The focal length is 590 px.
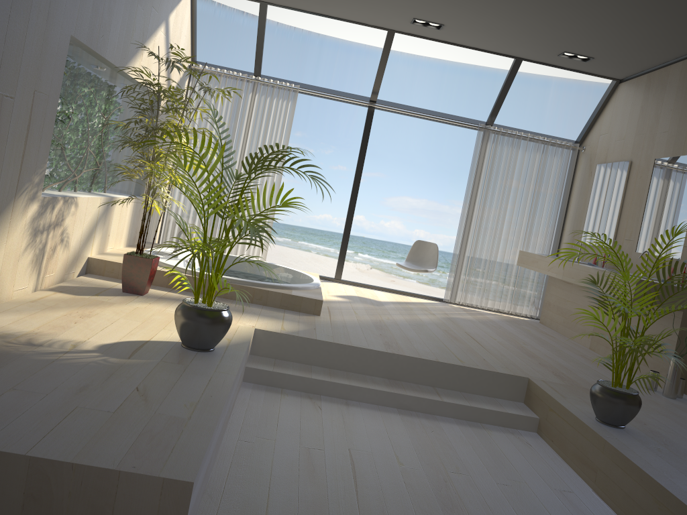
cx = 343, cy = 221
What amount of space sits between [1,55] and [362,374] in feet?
8.86

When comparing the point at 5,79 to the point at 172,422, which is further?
the point at 5,79

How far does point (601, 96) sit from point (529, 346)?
13069 mm

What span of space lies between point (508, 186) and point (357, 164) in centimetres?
175

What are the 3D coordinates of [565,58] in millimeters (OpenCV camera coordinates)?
(2209, -1633, 5916)

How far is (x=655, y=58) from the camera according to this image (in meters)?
5.43

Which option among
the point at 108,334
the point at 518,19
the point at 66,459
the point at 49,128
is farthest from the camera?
the point at 518,19

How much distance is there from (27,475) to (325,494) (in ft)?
3.69

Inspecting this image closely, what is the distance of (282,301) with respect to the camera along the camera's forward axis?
462 centimetres

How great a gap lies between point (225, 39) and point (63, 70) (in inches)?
520

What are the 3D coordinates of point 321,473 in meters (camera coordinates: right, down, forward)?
(-0.09, 1.08, 2.54)

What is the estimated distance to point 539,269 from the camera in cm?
613

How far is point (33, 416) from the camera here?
6.42ft

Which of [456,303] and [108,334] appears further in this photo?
[456,303]

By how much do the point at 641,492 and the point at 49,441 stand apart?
2376 millimetres

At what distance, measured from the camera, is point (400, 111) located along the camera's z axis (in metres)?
6.68

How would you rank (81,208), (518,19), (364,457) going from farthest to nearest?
(518,19) → (81,208) → (364,457)

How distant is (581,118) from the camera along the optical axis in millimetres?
16266

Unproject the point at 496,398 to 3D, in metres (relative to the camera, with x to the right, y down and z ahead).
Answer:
(1.01, 1.17, 3.91)

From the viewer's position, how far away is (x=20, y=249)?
133 inches

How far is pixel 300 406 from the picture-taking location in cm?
331

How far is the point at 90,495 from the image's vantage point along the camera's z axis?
67.8 inches

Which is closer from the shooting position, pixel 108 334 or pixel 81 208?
pixel 108 334
